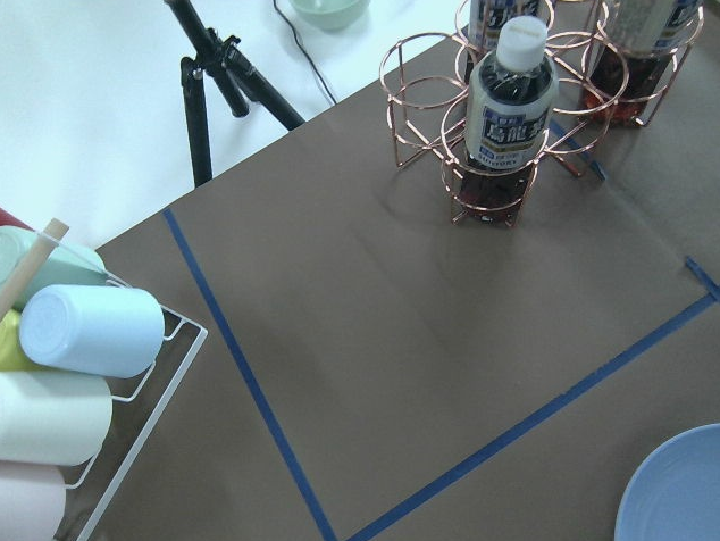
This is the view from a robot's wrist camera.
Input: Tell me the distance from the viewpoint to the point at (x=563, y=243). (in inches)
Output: 20.0
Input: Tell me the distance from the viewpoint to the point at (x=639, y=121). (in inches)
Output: 21.2
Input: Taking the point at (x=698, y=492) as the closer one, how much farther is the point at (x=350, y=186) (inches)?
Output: 5.9
